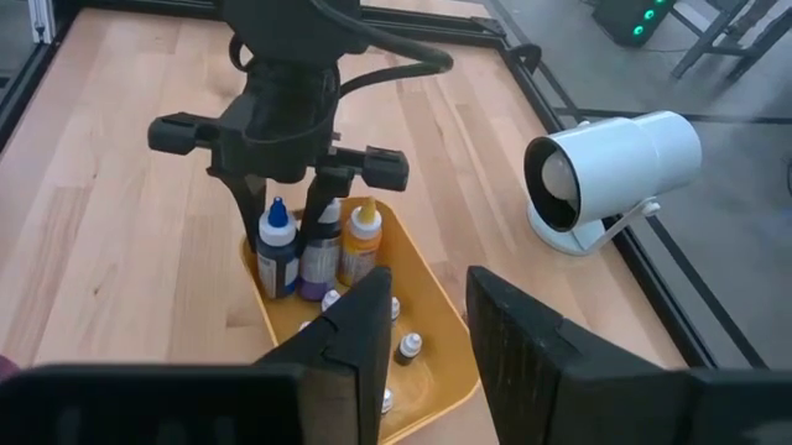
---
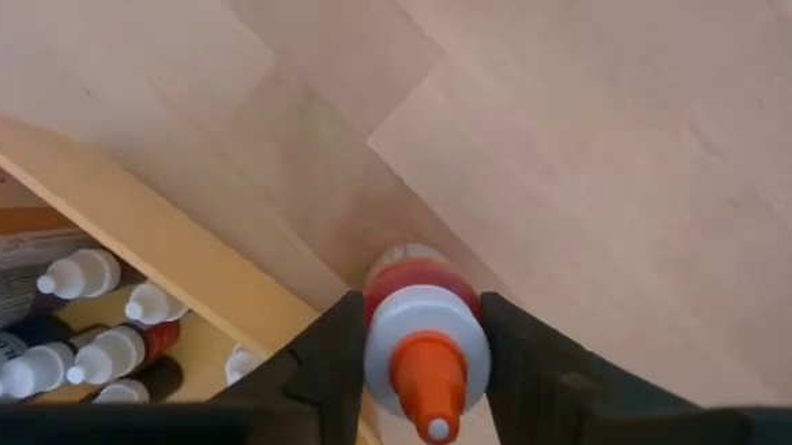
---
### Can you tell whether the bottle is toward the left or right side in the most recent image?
left

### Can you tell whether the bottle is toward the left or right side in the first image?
left

